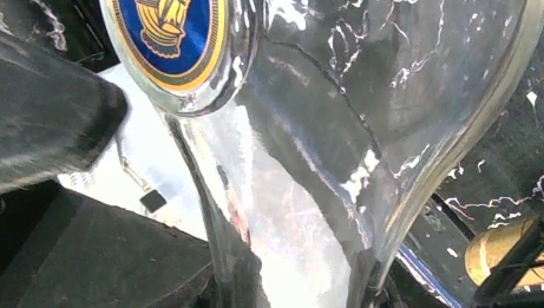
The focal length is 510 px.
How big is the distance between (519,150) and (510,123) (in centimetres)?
1.5

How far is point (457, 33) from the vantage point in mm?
75

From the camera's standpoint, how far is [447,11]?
0.243 ft

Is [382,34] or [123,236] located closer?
[382,34]

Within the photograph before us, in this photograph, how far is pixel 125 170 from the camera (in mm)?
849

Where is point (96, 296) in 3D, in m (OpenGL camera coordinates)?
(-0.057, -0.047, -0.170)

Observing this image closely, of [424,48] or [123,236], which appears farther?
[123,236]

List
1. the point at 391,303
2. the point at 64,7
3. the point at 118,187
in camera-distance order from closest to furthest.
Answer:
1. the point at 391,303
2. the point at 64,7
3. the point at 118,187

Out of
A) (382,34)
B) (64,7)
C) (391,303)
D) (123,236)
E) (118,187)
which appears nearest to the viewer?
(382,34)

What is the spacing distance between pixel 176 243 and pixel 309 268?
9.4 centimetres

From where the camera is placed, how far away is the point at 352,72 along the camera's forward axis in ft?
0.251

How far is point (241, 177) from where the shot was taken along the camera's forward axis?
3.32 inches

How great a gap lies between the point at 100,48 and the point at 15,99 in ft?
0.904

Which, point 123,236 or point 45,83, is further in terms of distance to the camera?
point 123,236

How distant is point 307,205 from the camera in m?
0.085

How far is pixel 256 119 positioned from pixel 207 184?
16 millimetres

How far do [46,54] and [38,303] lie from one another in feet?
0.386

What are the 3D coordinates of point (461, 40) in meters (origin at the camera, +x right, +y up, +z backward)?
(0.029, 0.017, -0.076)

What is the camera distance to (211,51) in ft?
0.256

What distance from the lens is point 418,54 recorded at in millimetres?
76

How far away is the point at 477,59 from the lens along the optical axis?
0.078 m

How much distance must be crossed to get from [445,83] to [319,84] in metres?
0.020

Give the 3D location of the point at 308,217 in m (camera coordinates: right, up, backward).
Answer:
(0.006, -0.011, -0.086)
